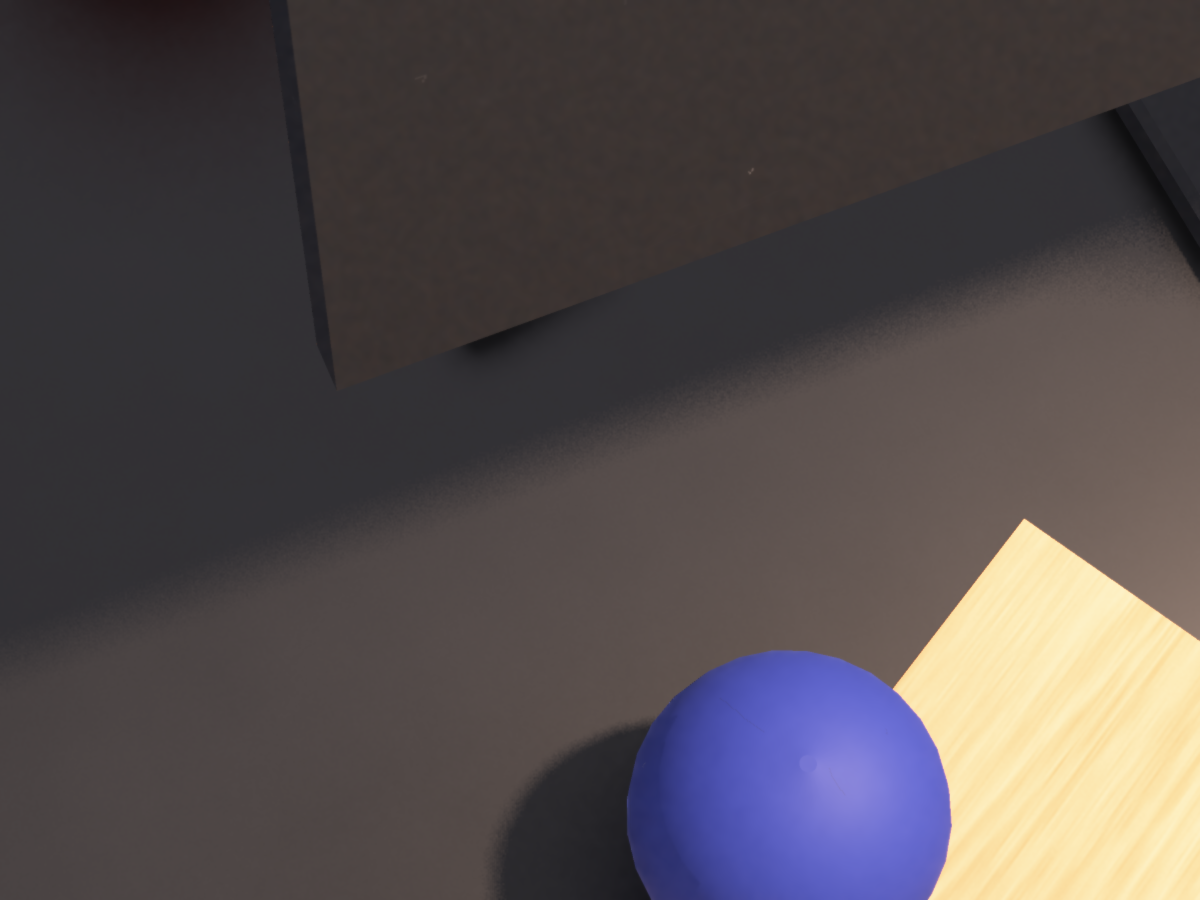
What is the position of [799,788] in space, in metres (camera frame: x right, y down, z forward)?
(0.033, 0.056, 0.393)

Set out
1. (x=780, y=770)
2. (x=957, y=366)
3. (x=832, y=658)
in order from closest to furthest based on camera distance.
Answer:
(x=780, y=770)
(x=832, y=658)
(x=957, y=366)

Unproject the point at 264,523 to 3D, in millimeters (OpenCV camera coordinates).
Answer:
(-66, 14, 470)

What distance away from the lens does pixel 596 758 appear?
45.3 centimetres

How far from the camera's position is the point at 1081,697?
0.462 m

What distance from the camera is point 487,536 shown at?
471mm

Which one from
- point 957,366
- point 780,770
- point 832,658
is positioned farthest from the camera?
point 957,366

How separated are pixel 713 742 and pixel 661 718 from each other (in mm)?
18

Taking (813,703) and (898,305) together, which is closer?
(813,703)

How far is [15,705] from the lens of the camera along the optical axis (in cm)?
45.2

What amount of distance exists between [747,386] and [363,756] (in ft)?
0.358

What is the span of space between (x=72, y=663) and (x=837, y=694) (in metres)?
0.150

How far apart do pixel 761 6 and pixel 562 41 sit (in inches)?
1.11

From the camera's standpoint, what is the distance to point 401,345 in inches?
13.33

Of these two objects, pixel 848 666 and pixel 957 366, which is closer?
pixel 848 666

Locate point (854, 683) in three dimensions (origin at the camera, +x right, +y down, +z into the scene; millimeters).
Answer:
(43, 40, 409)

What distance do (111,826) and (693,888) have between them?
11.5 cm

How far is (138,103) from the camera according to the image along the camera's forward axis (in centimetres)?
51.0

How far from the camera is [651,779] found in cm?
40.8

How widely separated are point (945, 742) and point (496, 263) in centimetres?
17.2

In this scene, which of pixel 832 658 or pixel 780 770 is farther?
pixel 832 658

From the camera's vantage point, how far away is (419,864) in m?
0.443

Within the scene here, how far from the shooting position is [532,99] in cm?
29.5
